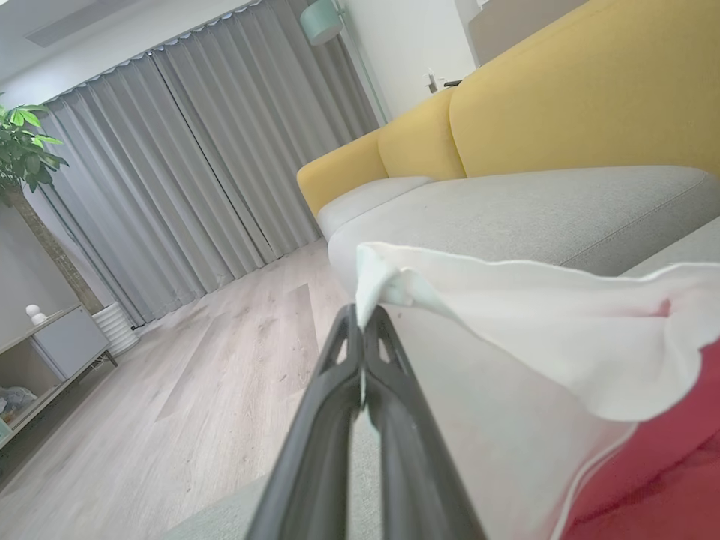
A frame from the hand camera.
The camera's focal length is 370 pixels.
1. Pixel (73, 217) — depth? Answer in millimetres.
3209 mm
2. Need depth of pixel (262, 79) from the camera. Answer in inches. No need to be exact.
129 in
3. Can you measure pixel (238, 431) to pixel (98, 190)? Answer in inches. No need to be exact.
122 in
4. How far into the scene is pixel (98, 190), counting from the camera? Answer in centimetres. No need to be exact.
321 cm
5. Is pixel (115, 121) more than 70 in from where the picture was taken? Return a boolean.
True
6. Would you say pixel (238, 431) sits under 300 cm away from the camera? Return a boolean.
True
